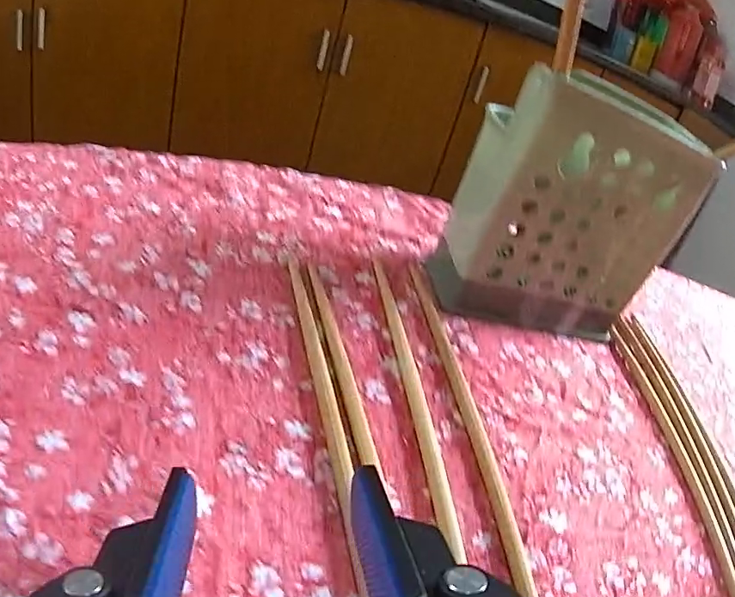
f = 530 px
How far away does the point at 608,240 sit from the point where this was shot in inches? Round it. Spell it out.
Eleven inches.

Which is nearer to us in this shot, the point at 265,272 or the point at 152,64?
The point at 265,272.

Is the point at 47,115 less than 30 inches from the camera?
No.

